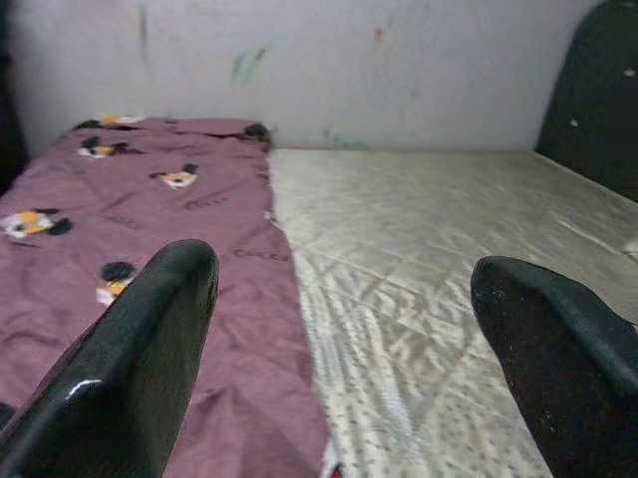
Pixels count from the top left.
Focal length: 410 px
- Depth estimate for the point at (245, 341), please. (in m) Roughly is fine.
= 0.57
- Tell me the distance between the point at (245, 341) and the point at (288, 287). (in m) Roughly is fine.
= 0.16
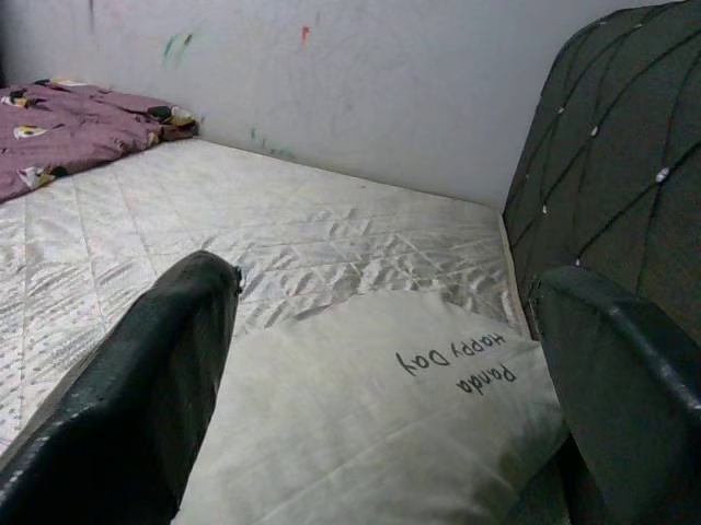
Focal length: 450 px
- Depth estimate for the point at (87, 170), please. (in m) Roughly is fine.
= 1.15
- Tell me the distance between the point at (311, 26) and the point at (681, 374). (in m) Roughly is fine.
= 1.44
